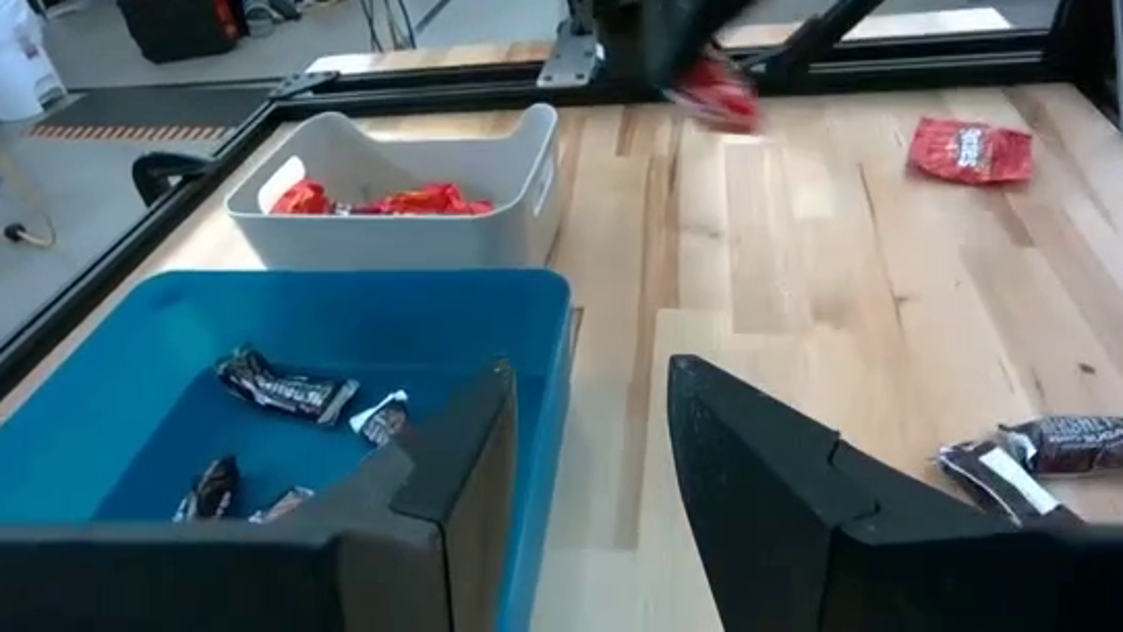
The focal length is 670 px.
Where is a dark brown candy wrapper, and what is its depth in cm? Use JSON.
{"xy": [1061, 446], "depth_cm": 28.1}
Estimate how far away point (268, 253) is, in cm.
41.2
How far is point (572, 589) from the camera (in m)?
0.276
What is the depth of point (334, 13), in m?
4.210
